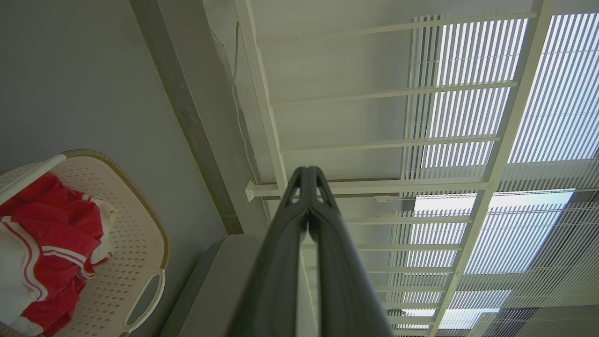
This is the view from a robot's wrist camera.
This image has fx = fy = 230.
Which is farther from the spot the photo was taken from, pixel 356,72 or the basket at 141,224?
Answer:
pixel 356,72
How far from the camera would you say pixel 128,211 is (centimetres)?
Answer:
approximately 41.2 centimetres
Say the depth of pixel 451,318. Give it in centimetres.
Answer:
approximately 155.7 centimetres
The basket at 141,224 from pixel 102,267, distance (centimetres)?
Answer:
approximately 12.0 centimetres
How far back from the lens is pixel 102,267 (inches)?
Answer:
approximately 16.9 inches
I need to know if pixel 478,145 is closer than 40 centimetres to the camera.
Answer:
no
